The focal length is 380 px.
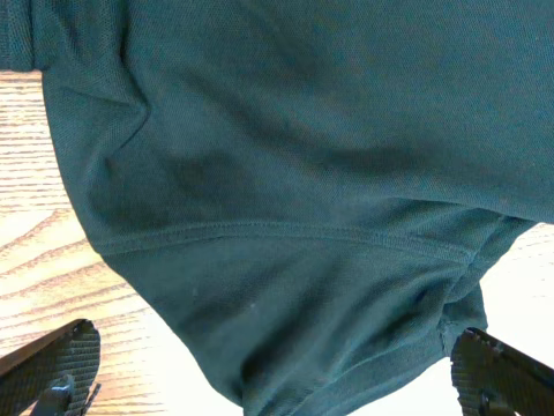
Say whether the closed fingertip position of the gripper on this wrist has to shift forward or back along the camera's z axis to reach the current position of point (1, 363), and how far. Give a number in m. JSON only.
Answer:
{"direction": "back", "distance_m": 0.027}

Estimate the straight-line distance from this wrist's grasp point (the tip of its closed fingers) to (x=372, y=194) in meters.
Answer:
0.10

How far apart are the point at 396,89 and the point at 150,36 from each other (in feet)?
0.36

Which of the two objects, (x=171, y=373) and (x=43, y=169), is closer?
(x=43, y=169)

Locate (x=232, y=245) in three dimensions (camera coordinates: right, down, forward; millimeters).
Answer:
(-22, 19, 187)

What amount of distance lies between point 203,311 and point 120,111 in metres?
0.11

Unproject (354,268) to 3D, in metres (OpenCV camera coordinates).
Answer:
(0.040, 0.031, 0.194)

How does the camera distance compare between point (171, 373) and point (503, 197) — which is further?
point (171, 373)

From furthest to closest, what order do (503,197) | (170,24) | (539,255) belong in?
(539,255)
(503,197)
(170,24)

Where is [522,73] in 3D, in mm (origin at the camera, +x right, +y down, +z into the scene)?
(109, -60, 165)

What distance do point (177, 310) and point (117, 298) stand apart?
0.106ft

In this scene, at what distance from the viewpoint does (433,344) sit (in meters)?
0.20

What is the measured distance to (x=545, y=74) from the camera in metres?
0.17

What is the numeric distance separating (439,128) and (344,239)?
6.8 centimetres

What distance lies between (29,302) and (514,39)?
0.876 feet

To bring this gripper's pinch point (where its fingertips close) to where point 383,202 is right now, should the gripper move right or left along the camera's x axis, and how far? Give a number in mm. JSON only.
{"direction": "right", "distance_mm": 52}

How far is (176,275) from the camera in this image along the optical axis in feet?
0.63

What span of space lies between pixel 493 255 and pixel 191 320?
0.16 m

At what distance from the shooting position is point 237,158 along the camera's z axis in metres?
0.17

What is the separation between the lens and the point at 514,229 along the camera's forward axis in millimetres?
183

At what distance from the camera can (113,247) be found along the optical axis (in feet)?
0.59

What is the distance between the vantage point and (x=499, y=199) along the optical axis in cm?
17.6

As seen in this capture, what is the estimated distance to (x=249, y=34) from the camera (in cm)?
15.8

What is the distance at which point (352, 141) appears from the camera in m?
0.17

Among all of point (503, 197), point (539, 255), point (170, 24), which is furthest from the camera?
point (539, 255)

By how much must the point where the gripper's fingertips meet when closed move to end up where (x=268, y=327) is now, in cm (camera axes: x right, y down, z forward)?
(-0.4, 3.1, 10.8)

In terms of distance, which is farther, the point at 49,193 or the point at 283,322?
the point at 283,322
